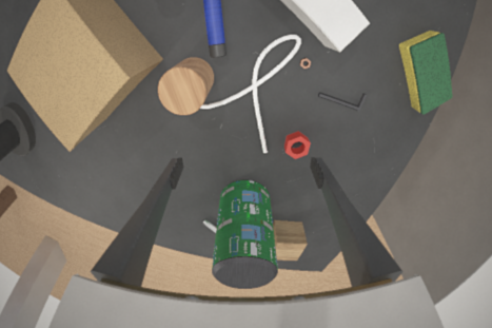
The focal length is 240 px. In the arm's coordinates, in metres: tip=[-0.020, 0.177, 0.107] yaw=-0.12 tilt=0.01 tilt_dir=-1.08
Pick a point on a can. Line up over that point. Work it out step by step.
Can: at (244, 237)
Going straight down, the gripper lands at: (246, 107)
Gap right in the image ~ -0.002 m
Gap up in the image ~ -0.095 m
Image right, in the arm's axes = (cos(yaw), sin(yaw)) = (cos(-0.12), sin(-0.12)) = (0.993, -0.120)
Image up, in the arm's axes = (-sin(yaw), cos(yaw)) = (0.120, 0.993)
Move = gap right * image right + gap up * image up = -0.002 * (0.993, -0.120) + (-0.095) * (0.120, 0.993) = (-0.013, -0.094) m
New position = tip + move = (-0.020, 0.177) + (-0.013, -0.094) = (-0.033, 0.083) m
Distance to move = sqrt((-0.013)**2 + (-0.094)**2) = 0.095 m
Lined up before the move (within 0.02 m)? 0.095 >= 0.02, so no
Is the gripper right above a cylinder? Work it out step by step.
Cylinder: at (185, 85)
Going straight down, the gripper lands at: (246, 107)
Gap right in the image ~ -0.050 m
Gap up in the image ~ 0.039 m
Image right, in the arm's axes = (cos(yaw), sin(yaw)) = (cos(-0.12), sin(-0.12)) = (0.993, -0.120)
Image up, in the arm's axes = (-sin(yaw), cos(yaw)) = (0.120, 0.993)
Move = gap right * image right + gap up * image up = -0.050 * (0.993, -0.120) + 0.039 * (0.120, 0.993) = (-0.045, 0.045) m
New position = tip + move = (-0.020, 0.177) + (-0.045, 0.045) = (-0.065, 0.222) m
Distance to move = sqrt((-0.045)**2 + 0.045**2) = 0.064 m
Lined up (within 0.02 m)? 0.064 >= 0.02, so no
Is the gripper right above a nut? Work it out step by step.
Nut: at (297, 150)
Going straight down, the gripper lands at: (246, 107)
Gap right in the image ~ 0.060 m
Gap up in the image ~ -0.052 m
Image right, in the arm's axes = (cos(yaw), sin(yaw)) = (cos(-0.12), sin(-0.12)) = (0.993, -0.120)
Image up, in the arm's axes = (-sin(yaw), cos(yaw)) = (0.120, 0.993)
Move = gap right * image right + gap up * image up = 0.060 * (0.993, -0.120) + (-0.052) * (0.120, 0.993) = (0.053, -0.059) m
New position = tip + move = (-0.020, 0.177) + (0.053, -0.059) = (0.033, 0.118) m
Distance to move = sqrt(0.053**2 + (-0.059)**2) = 0.079 m
Lined up (within 0.02 m)? 0.079 >= 0.02, so no
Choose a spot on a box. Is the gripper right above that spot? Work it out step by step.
Box: at (79, 59)
Going straight down, the gripper lands at: (246, 107)
Gap right in the image ~ -0.131 m
Gap up in the image ~ 0.075 m
Image right, in the arm's axes = (cos(yaw), sin(yaw)) = (cos(-0.12), sin(-0.12)) = (0.993, -0.120)
Image up, in the arm's axes = (-sin(yaw), cos(yaw)) = (0.120, 0.993)
Move = gap right * image right + gap up * image up = -0.131 * (0.993, -0.120) + 0.075 * (0.120, 0.993) = (-0.121, 0.090) m
New position = tip + move = (-0.020, 0.177) + (-0.121, 0.090) = (-0.141, 0.267) m
Distance to move = sqrt((-0.121)**2 + 0.090**2) = 0.151 m
Lined up (within 0.02 m)? 0.151 >= 0.02, so no
